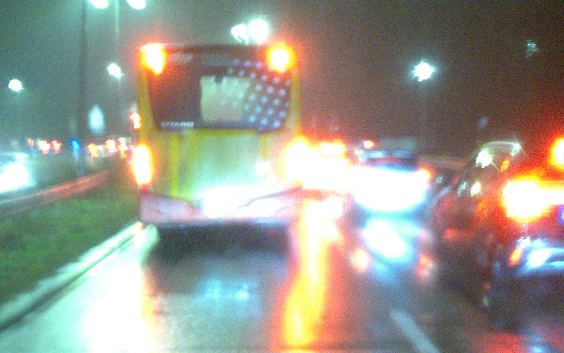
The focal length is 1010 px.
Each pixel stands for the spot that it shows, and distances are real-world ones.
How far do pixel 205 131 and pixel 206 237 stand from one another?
1.57m

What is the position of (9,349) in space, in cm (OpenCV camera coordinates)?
(-212, 137, 789)

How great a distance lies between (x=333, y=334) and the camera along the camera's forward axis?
844 cm

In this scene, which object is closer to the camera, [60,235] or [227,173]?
[227,173]

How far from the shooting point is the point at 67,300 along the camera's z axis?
10313 millimetres

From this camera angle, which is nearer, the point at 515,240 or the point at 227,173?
the point at 515,240

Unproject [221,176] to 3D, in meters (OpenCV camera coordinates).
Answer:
(-0.88, 0.06, 15.02)

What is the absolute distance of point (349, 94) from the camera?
227 feet

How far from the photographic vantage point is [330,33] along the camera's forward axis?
6890cm

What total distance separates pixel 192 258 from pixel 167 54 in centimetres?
302

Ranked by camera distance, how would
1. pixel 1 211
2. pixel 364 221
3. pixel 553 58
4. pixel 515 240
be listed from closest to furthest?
1. pixel 515 240
2. pixel 1 211
3. pixel 364 221
4. pixel 553 58

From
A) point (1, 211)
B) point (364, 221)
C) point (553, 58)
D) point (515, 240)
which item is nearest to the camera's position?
point (515, 240)

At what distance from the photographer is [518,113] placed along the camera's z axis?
45.6 meters

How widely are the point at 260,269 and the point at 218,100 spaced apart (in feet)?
8.45

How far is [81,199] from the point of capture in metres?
22.0

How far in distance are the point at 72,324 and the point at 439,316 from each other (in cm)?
334

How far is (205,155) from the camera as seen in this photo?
590 inches

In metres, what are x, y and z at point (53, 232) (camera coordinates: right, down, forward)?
(-3.85, 1.00, 17.06)

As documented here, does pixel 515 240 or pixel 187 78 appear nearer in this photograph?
pixel 515 240

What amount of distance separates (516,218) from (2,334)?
191 inches

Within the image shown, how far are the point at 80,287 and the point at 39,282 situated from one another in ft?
2.09

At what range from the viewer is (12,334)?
8391mm

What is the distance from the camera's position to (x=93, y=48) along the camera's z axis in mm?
26430
